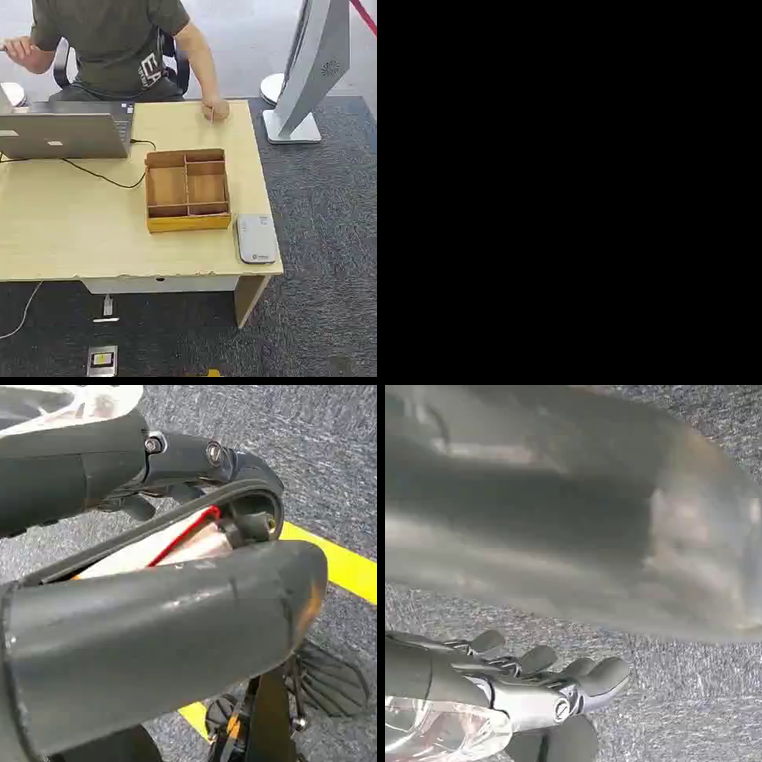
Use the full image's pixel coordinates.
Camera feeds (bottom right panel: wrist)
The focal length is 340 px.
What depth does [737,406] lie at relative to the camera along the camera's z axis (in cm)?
65.0

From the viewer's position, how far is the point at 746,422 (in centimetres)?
65.8

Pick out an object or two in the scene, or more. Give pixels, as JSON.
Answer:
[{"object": "grey carpet", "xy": [719, 699]}]

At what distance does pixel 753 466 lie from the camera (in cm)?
68.3

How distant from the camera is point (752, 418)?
65.5 cm

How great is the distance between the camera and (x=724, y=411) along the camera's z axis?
65.5 cm
